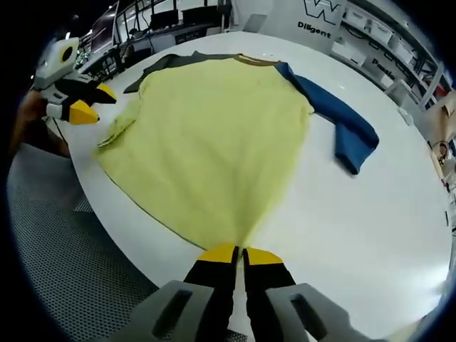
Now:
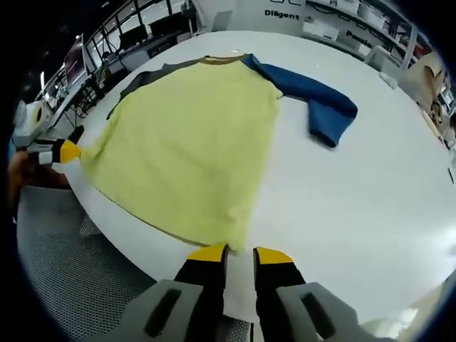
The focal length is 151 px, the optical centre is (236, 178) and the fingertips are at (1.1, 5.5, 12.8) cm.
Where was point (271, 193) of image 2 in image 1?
[291, 211]
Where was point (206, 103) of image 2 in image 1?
[237, 104]
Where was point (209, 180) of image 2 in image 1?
[231, 186]
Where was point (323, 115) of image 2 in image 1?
[349, 141]
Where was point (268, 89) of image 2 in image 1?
[301, 102]
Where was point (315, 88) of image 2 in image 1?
[345, 112]
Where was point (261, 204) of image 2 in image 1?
[279, 220]
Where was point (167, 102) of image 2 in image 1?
[194, 92]
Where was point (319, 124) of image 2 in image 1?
[344, 148]
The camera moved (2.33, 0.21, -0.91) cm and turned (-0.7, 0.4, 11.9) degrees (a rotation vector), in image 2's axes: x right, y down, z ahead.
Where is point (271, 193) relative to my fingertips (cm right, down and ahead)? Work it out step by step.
Match in image 1: (291, 211)
Lens distortion: too large to triangulate
Depth by eye ≈ 15.1 cm
Right of the camera = (x - centre x) · depth / focal length = (271 - 236) · 15.1 / 151 = 3.5 cm
Down from the camera = (y - centre y) · depth / focal length = (193 - 178) · 15.1 / 151 = 1.5 cm
From the fingertips = (right, down, depth) - fingertips = (3.5, 1.5, 15.1) - (1.1, 5.5, 12.8) = (2.4, -4.0, 2.3) cm
Would closing now pinch that exact spot? no
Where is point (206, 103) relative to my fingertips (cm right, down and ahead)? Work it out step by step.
Match in image 1: (237, 104)
Lens distortion: too large to triangulate
Depth by eye ≈ 22.0 cm
Right of the camera ≈ -4.7 cm
Down from the camera ≈ -12.2 cm
From the fingertips = (right, down, depth) - fingertips = (-4.7, -12.2, 22.0) - (1.1, 5.5, 12.8) = (-5.8, -17.7, 9.2) cm
Would closing now pinch that exact spot? no
